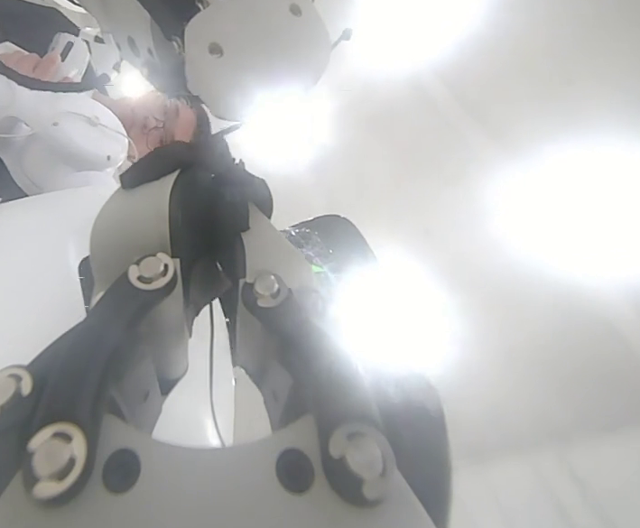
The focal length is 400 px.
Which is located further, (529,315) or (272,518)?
(529,315)

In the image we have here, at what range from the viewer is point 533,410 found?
17.976 feet

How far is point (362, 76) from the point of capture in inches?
200.30

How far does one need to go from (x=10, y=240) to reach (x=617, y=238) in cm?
555.2

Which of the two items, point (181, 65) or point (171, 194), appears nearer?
point (171, 194)

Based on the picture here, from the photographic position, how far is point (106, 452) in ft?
0.208

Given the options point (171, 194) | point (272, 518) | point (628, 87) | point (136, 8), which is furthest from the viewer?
point (628, 87)

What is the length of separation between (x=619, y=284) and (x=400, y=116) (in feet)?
8.832

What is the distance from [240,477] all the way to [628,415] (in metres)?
6.036

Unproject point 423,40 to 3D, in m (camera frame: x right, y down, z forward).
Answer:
(1.204, -2.703, 4.822)

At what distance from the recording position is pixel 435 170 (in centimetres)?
508.7

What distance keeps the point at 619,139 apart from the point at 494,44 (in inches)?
58.54

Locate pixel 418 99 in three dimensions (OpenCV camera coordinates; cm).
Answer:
(112.8, -201.4, 496.9)

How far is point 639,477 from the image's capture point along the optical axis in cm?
523.6

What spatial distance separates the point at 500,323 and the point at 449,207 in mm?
1382

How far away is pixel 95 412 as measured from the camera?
66 mm

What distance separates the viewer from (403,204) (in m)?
5.283

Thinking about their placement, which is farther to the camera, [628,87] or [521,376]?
[521,376]

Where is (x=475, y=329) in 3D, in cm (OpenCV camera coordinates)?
(164.1, 64.0, 545.0)

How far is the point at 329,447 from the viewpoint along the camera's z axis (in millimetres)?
71

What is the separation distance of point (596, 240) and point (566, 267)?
1.242ft

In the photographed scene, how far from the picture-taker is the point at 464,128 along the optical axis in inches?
193.45

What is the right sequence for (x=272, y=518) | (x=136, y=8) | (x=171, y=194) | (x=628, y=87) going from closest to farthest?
(x=272, y=518) → (x=171, y=194) → (x=136, y=8) → (x=628, y=87)
